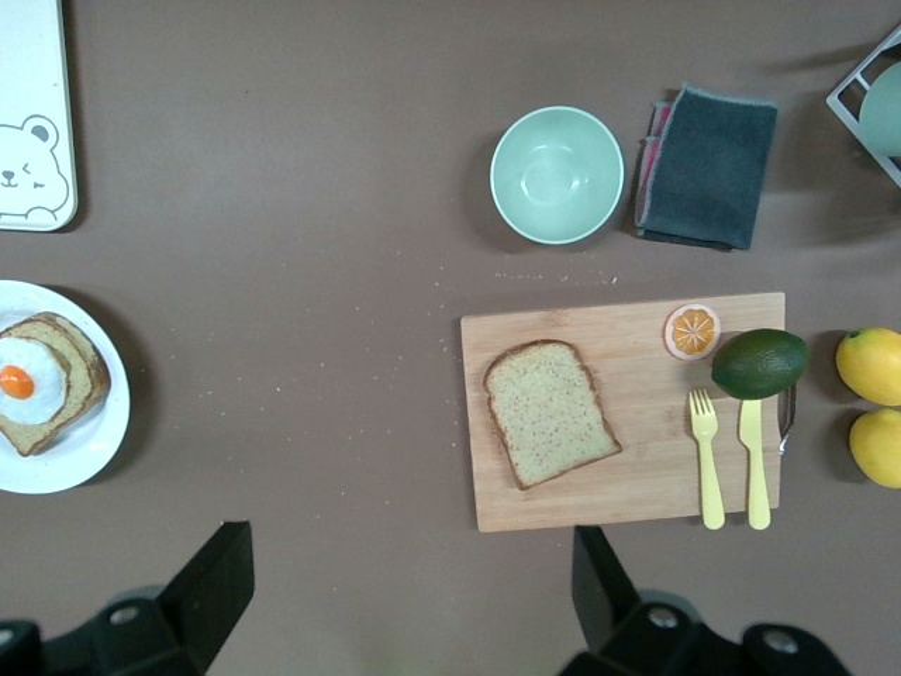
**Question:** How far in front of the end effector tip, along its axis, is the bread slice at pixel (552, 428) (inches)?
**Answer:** Approximately 15.0 in.

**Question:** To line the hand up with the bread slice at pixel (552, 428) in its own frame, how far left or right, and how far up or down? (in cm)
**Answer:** Move 11.4 cm right and 7.5 cm down.

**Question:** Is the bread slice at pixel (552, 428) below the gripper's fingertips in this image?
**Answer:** No.

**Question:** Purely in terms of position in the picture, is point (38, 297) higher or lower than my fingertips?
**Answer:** Point (38, 297) is higher in the picture.

